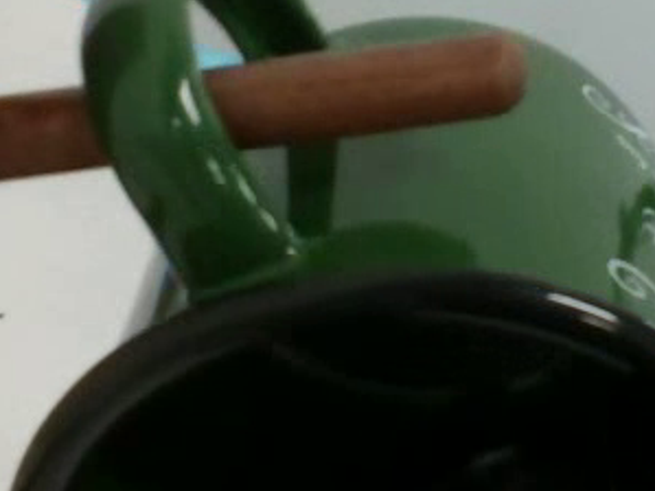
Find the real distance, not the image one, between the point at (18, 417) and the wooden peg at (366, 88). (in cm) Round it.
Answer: 34 centimetres.
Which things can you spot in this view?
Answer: I can see a green mug with a handle, a wooden rod, and a dark round rim in front.
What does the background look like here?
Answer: Plain and whitish
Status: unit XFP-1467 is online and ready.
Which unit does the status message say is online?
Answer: The status message says unit XFP-1467 is online.
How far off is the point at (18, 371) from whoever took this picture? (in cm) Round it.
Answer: 47 centimetres.
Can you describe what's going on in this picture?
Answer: A close-up shows a wooden rod passing through the handle of a shiny green mug, with a dark round rim in the foreground.
